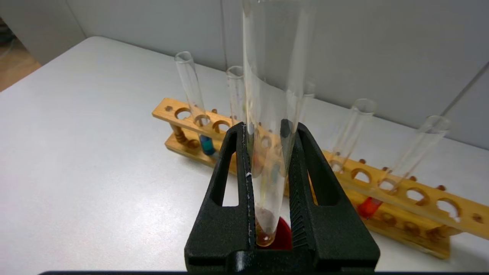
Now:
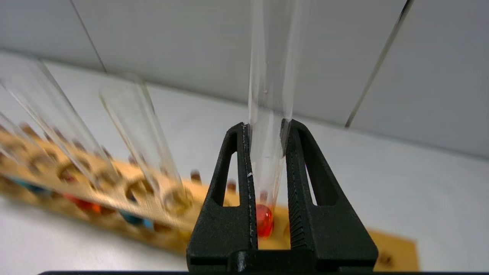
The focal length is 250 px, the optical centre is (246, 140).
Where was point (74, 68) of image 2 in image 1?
[204, 64]
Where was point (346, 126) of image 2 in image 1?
[429, 130]
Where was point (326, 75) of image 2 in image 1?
[424, 88]
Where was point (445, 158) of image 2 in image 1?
out of view
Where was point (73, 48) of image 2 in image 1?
[210, 50]
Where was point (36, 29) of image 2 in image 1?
[186, 35]
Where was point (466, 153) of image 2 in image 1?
out of view
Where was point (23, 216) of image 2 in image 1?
[200, 169]
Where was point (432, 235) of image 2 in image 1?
out of view
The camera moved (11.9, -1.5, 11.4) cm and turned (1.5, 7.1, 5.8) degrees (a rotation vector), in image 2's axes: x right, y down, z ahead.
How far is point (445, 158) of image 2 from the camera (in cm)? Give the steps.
In image 1: out of view, so can't triangulate
Depth ≈ 32.4 cm
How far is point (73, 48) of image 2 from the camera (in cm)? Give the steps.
In image 1: (210, 50)
Lens distortion: small
Corrected for the turn = (210, 50) rotated by (-1.5, -7.1, -5.8) degrees = (169, 61)
Parallax in x = 169 − 73 = 96 px
Pixels from centre = 169 − 246 = -77 px
Depth = (focal length × move right − pixels from centre × move ahead) / parallax = (250 × 11.9 − (-77) × 11.4) / 96 = (2975 − (-877.8)) / 96 = 3852.8 / 96 = 40.1 cm
